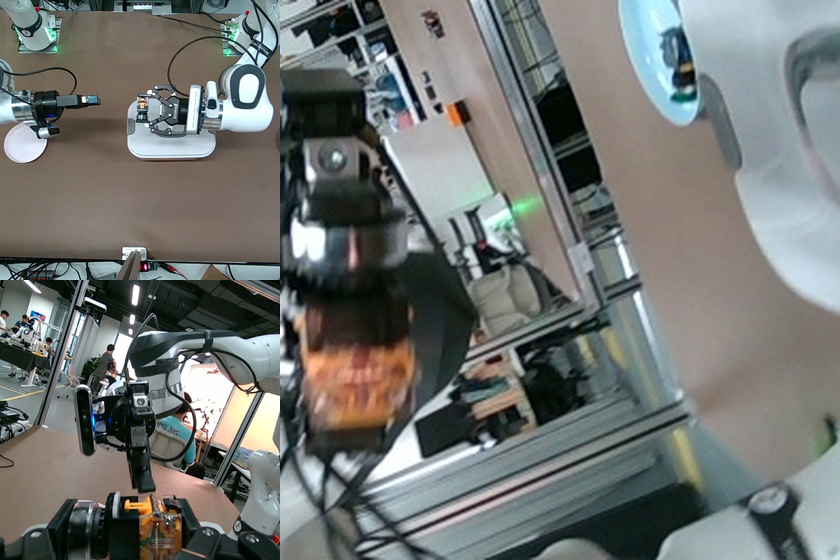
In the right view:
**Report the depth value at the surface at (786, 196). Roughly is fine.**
Close to 50 centimeters.

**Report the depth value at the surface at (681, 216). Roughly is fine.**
Close to 120 centimeters.

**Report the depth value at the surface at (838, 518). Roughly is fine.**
Close to 89 centimeters.

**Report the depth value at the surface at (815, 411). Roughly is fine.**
Close to 103 centimeters.

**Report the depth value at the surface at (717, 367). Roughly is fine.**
Close to 135 centimeters.

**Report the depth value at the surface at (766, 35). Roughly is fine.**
Close to 45 centimeters.

